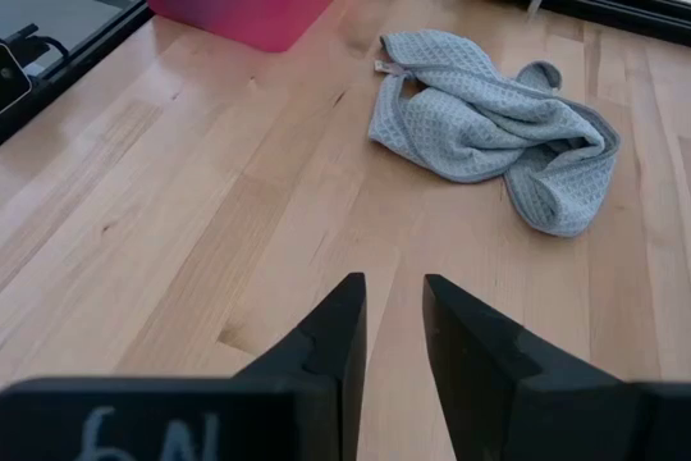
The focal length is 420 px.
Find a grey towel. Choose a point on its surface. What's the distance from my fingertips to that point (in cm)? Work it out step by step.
Where the fingertips would meet: at (388, 303), depth ≈ 10.9 cm
Grey towel: at (485, 126), depth ≈ 35.2 cm
Forward = object depth - fingertip depth = 35.2 - 10.9 = 24.3 cm
Right of the fingertips ≈ 10.6 cm
Down from the fingertips ≈ -10.9 cm
Total distance = sqrt(forward^2 + right^2 + down^2) = sqrt(24.3^2 + 10.6^2 + (-10.9)^2) = 28.7 cm
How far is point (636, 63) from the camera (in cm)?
48.5
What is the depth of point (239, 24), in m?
0.416
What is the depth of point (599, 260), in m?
0.319
